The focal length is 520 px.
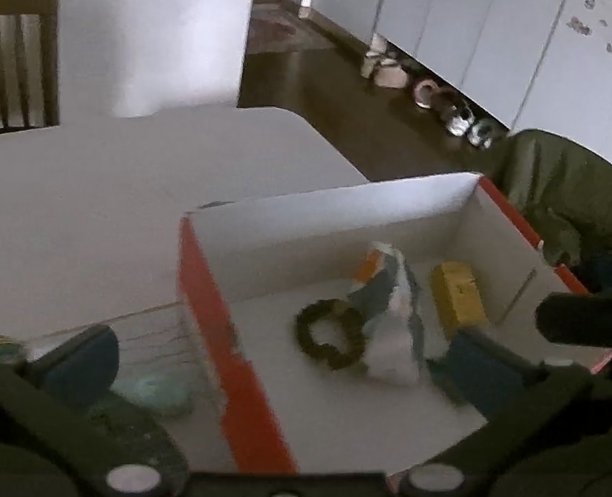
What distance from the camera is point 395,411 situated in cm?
38.3

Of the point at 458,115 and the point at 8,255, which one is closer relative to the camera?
the point at 8,255

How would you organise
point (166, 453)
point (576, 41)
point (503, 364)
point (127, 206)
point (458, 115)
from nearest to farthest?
point (503, 364) < point (166, 453) < point (127, 206) < point (576, 41) < point (458, 115)

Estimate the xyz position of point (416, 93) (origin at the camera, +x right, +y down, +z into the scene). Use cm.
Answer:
(54.7, -75.3, 239.8)

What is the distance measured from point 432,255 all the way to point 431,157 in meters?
1.724

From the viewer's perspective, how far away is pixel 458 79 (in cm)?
219.9

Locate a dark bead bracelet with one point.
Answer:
[323, 333]

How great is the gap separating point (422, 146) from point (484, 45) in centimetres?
53.8

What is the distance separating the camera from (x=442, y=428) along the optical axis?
0.379 meters

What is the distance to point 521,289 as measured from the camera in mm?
427

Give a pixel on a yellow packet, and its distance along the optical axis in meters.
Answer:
(460, 300), 0.440 meters

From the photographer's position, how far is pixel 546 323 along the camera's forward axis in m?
0.182

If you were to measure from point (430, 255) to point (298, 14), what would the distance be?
9.441ft

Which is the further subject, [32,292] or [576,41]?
[576,41]

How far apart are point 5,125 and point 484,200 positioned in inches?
41.99

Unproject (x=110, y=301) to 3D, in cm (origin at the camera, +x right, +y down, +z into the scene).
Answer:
(-16.2, 4.6, 40.6)

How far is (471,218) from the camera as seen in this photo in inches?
18.70

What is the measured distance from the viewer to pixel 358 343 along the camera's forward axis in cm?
37.8

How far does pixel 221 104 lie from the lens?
1.487 m
